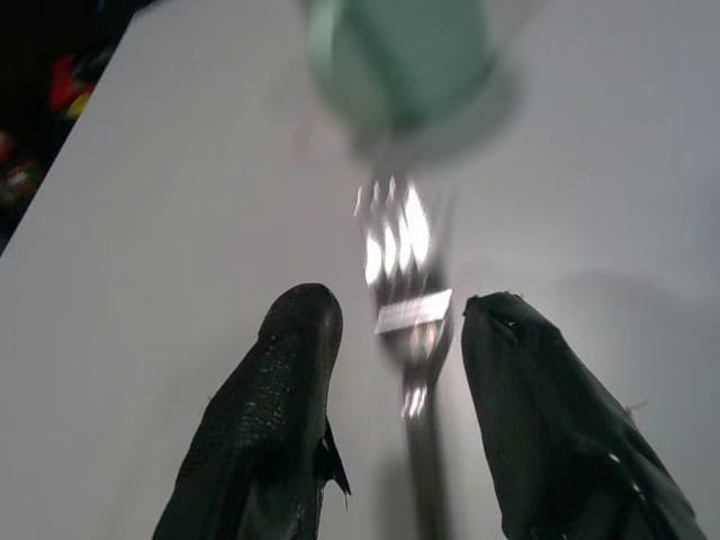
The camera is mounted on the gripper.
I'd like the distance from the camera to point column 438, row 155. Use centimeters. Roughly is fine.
roughly 20 cm
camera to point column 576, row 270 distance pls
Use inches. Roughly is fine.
roughly 6 in
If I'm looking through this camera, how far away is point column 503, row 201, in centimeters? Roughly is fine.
roughly 17 cm
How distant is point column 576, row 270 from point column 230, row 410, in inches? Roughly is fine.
roughly 5 in
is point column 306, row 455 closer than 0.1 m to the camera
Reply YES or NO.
YES
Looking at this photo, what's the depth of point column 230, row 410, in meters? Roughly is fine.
roughly 0.06 m
